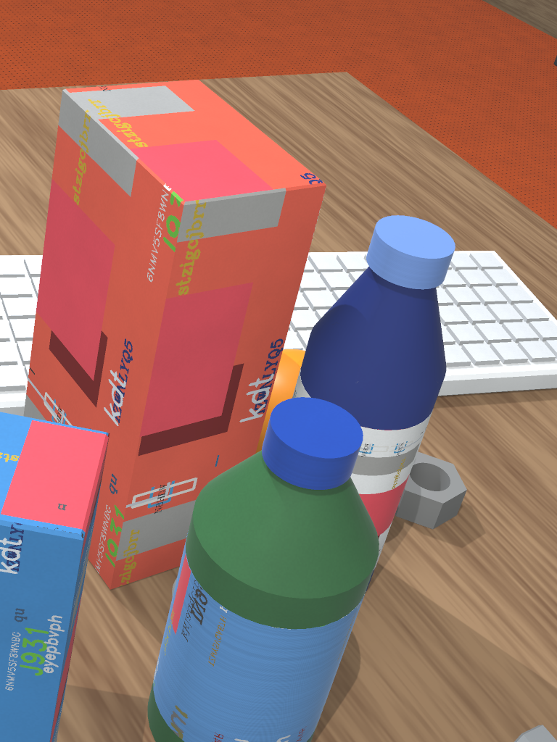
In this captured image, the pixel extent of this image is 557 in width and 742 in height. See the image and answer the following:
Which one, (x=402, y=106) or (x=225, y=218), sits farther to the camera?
(x=402, y=106)

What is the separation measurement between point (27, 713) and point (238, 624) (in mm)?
101

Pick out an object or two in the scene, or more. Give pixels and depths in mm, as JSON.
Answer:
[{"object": "nut", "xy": [431, 492], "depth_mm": 572}, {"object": "bottle", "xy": [267, 587], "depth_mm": 381}]

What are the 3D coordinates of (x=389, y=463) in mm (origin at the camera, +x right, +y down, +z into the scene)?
(43, 36, 472)

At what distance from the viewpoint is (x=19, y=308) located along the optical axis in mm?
620

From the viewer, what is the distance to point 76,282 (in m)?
0.47

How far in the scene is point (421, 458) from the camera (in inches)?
23.27

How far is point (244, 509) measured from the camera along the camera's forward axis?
0.39m

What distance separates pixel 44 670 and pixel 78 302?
0.21 m

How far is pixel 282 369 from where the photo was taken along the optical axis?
0.56 metres

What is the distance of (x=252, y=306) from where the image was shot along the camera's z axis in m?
0.45

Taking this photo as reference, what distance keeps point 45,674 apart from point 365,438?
0.639 ft

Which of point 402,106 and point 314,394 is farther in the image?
point 402,106

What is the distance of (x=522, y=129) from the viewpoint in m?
3.26

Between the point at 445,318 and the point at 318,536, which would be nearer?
the point at 318,536

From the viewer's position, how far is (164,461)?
1.549 feet

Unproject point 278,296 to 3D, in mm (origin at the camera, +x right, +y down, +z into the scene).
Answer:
(0, -28, 453)

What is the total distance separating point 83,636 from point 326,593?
13.6 centimetres
